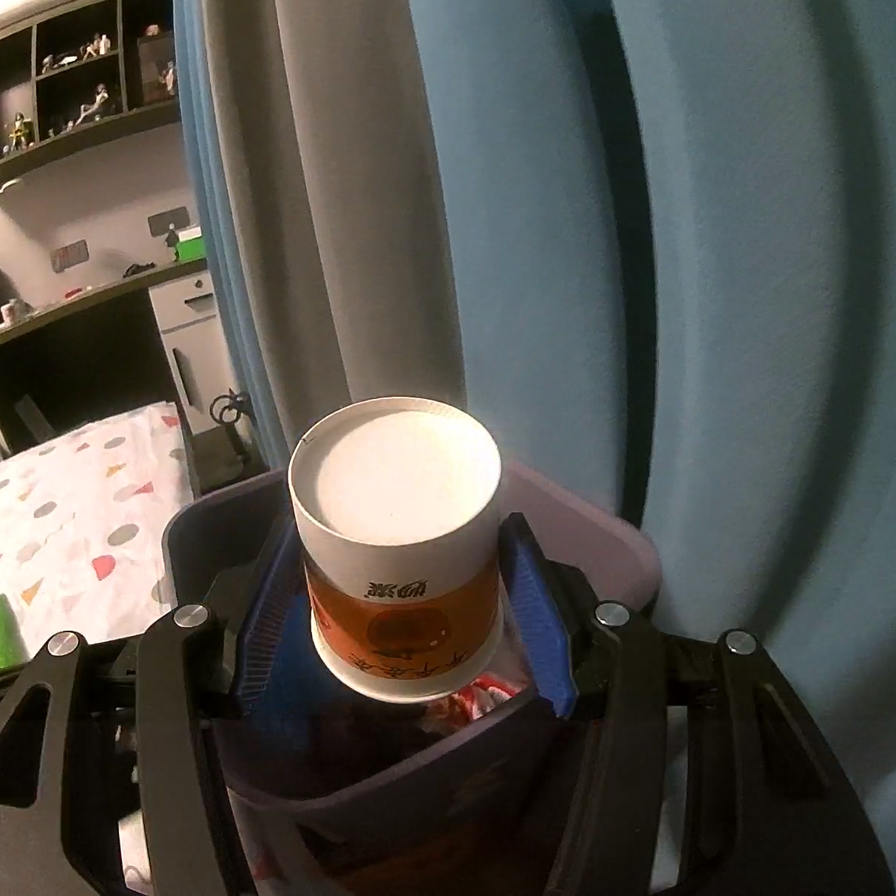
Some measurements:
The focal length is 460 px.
Find the true width of the paper cup.
a: 7.4 centimeters b: 4.6 centimeters
b
Work out how far the paper cup is from the camera's viewpoint.
a: 4.7 centimeters b: 10.8 centimeters c: 7.1 centimeters d: 16.4 centimeters
b
